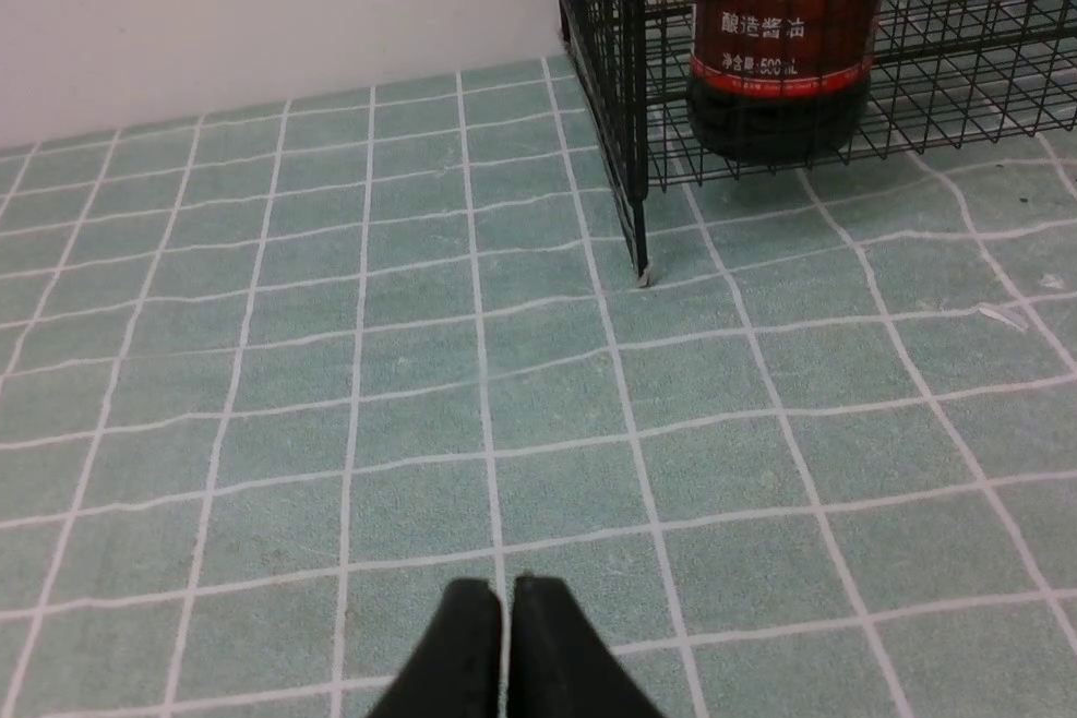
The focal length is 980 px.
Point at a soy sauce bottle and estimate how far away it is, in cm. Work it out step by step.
Pixel: (781, 50)
Opposite edges: (690, 82), (870, 82)
Span in pixels = 870 - 690 = 180 px
Physical span ≈ 6.5 cm
Distance from the camera = focal length × physical span / span in pixels = 980 × 6.5 / 180 = 35.4 cm
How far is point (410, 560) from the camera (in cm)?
29.0
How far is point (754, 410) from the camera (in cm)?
31.8
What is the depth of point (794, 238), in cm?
38.4
